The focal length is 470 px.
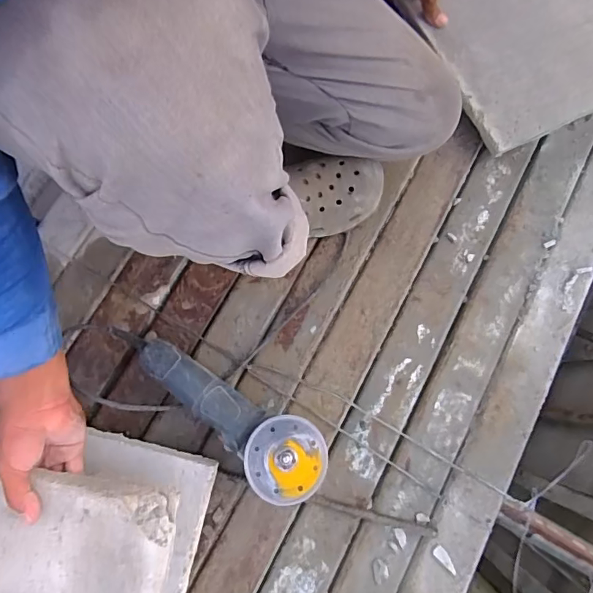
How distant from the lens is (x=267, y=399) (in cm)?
69.5

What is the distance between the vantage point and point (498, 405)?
2.247ft

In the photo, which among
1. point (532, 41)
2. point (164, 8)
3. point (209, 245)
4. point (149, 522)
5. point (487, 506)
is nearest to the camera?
point (164, 8)

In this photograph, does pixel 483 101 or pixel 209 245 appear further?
pixel 483 101

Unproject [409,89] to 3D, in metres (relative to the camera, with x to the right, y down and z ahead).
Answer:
(0.138, -0.253, 0.551)

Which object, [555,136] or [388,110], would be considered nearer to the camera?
[388,110]

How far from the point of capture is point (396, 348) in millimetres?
705

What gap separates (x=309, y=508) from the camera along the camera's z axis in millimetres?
671

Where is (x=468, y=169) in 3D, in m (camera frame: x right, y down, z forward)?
(0.283, -0.209, 0.750)

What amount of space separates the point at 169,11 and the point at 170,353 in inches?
20.46

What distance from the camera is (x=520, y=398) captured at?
2.255 feet

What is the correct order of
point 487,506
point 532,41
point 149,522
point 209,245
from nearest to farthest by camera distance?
point 209,245
point 149,522
point 487,506
point 532,41

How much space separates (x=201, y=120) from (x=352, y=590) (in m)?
0.652

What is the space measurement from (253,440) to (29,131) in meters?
0.469

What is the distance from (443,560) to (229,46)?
68.4 cm

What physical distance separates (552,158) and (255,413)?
2.049 ft

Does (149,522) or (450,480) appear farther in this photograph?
(450,480)

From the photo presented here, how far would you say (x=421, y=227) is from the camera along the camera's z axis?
0.733m

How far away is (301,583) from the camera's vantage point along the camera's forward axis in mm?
655

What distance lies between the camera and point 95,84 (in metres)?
0.191

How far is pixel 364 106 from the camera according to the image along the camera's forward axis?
54.7 centimetres

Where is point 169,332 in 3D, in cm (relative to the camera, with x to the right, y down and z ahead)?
(-19.0, 5.3, 72.5)

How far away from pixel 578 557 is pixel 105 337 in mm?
809
